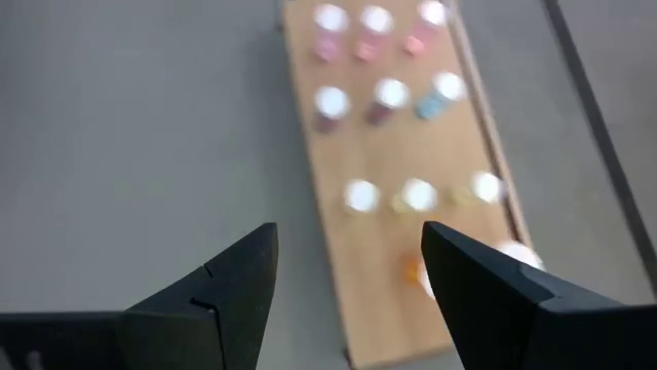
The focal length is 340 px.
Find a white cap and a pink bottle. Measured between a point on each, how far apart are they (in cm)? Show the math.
White cap: pixel (332, 101), depth ≈ 29.5 cm
Pink bottle: pixel (332, 20), depth ≈ 30.9 cm
Gap across the image ≈ 7.9 cm
Depth gap = 30.9 - 29.5 = 1.4 cm
Distance = √(gap across the image² + depth gap²) = √(7.9² + 1.4²) = 8.0 cm
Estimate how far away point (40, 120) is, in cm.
37.1
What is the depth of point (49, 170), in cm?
36.3
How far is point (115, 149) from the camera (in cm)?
37.4
